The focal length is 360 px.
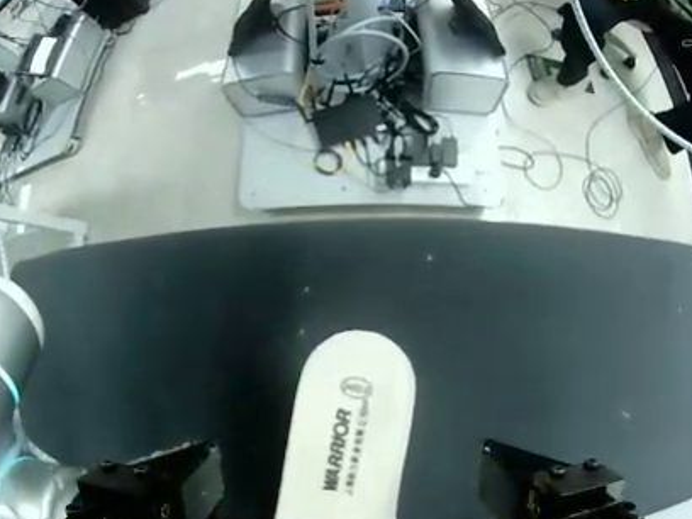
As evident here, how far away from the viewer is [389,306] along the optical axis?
34.3 centimetres

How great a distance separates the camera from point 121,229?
1.209 meters

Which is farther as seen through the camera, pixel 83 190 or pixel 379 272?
pixel 83 190

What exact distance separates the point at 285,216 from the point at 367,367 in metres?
0.977

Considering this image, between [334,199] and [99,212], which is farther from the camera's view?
[99,212]

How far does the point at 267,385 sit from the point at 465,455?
0.727 ft

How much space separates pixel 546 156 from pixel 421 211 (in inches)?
20.64

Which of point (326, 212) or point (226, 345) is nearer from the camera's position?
point (226, 345)

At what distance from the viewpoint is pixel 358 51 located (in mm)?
964

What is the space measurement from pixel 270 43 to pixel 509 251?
907 millimetres

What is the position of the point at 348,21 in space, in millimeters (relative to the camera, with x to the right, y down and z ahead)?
(6, -674, 841)

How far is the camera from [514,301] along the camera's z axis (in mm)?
330

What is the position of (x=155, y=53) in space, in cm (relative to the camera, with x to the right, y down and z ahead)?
(-87.9, -102.5, 132.0)

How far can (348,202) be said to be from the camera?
3.438 ft

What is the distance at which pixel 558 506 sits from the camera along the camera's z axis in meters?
0.052

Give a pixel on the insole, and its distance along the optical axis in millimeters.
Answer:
[341,485], 174 millimeters

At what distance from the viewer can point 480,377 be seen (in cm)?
32.4

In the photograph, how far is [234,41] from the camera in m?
0.799
